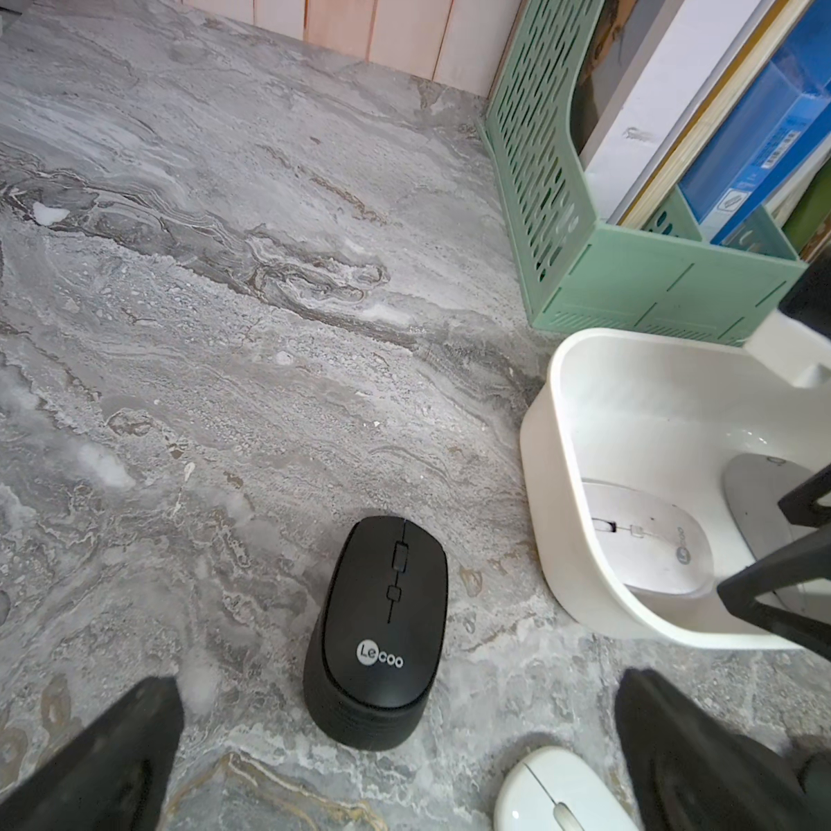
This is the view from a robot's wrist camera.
1. What is the remaining forward travel for the fingers to reach the black mouse at (375, 645), in cm?
7.4
2. What is the remaining forward travel for the fingers to reach the white mouse at (555, 794), in cm?
4.8
3. Relative to my gripper, is the white mouse at (555, 794) on the left or the right?
right
4. For alignment with the white mouse at (555, 794), how much vertical motion in the tool frame does the gripper need, in cm? Use signs: + is down.
+13.3
5. What lateral offset separates the black mouse at (375, 645) from the gripper's fingertips, in cm? Use signs: + is right.
-1.0
